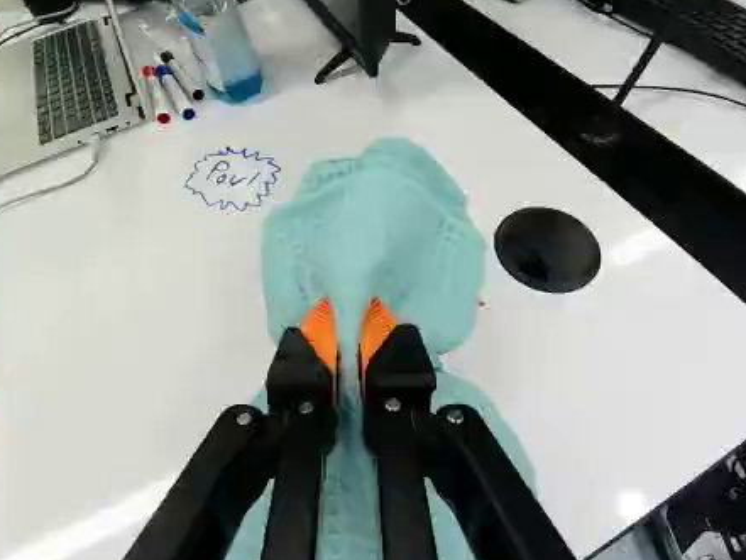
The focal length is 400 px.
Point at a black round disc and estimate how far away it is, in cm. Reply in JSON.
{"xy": [545, 249], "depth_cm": 36.3}
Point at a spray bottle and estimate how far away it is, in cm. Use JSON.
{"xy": [210, 9], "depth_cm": 43.4}
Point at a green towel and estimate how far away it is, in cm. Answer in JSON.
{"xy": [371, 229], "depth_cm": 20.2}
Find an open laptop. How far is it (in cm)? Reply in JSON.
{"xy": [66, 83], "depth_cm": 57.2}
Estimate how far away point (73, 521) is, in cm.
28.9
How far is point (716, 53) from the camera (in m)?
0.436
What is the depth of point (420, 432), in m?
0.121
